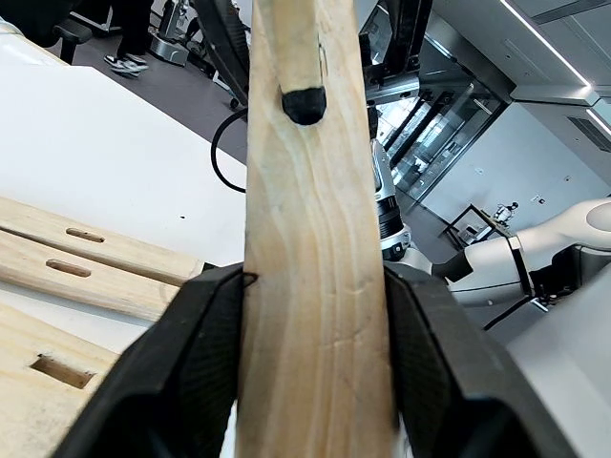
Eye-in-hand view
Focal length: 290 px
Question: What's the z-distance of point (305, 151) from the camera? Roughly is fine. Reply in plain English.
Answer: Point (305, 151) has a depth from the camera of 9 cm.

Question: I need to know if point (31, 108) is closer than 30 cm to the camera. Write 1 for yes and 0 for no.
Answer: 0

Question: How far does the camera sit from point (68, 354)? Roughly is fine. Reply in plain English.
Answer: Point (68, 354) lies at roughly 20 cm from the camera.

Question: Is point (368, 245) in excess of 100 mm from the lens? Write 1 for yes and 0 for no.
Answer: 0

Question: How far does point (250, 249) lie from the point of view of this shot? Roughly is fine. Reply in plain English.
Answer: Relative to the camera, point (250, 249) sits at a depth of 8 cm.

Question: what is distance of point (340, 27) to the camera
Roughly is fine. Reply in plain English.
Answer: Looking through the camera, point (340, 27) is about 9 cm away.

